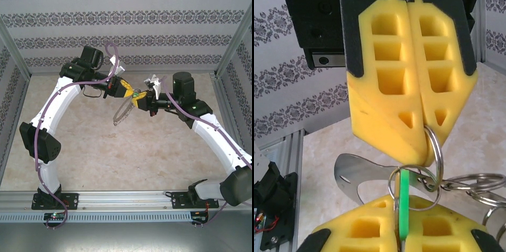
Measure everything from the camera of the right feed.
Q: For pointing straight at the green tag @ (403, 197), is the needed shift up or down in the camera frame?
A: up
